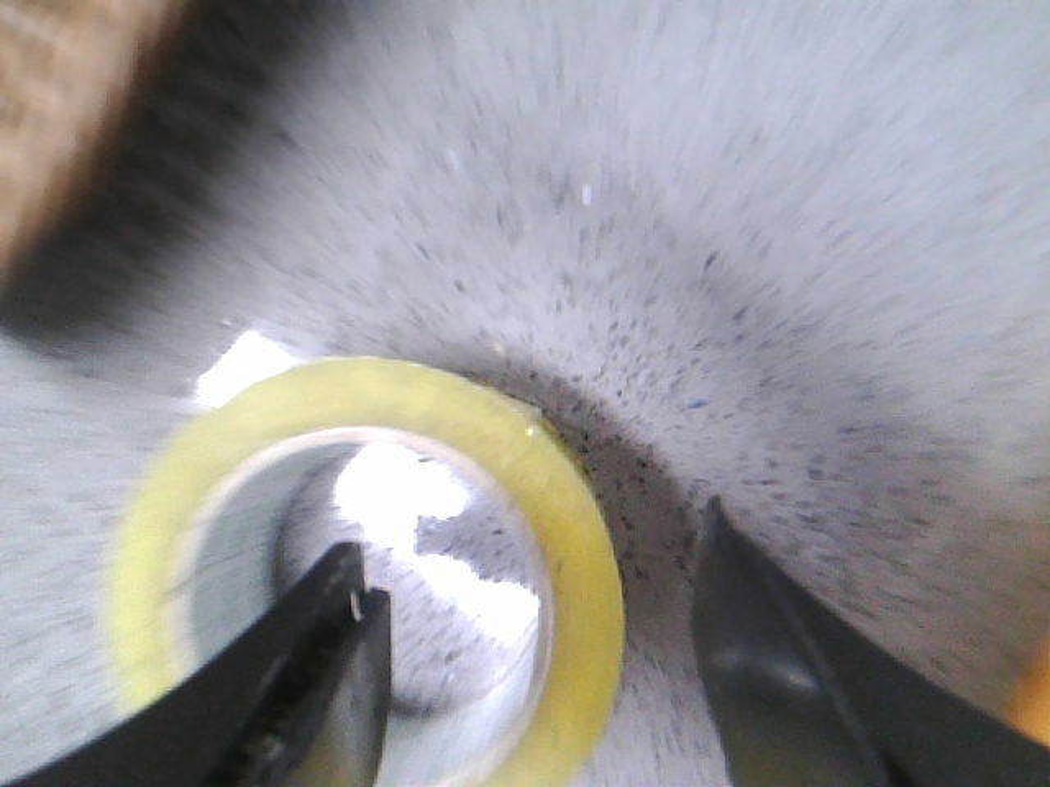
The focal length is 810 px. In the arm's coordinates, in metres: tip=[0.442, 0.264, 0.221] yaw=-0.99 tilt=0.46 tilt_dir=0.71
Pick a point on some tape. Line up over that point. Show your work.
Tape: at (575, 543)
Going straight down, the gripper lands at: (555, 552)
Offset right in the image ≈ 0.003 m
Offset up in the image ≈ 0.001 m
Image right, in the arm's axes = (cos(yaw), sin(yaw)) = (cos(-0.99), sin(-0.99)) = (0.549, -0.836)
Image up, in the arm's axes = (-sin(yaw), cos(yaw)) = (0.836, 0.549)
Move = offset right × image right + offset up × image up = 0.003 × (0.549, -0.836) + 0.001 × (0.836, 0.549) = (0.002, -0.002) m
New position = tip + move = (0.442, 0.264) + (0.002, -0.002) = (0.444, 0.262) m
Distance to move = √(0.002² + (-0.002)²) = 0.003 m
Lined up before moving (within 0.02 m)? 0.003 < 0.02, so yes
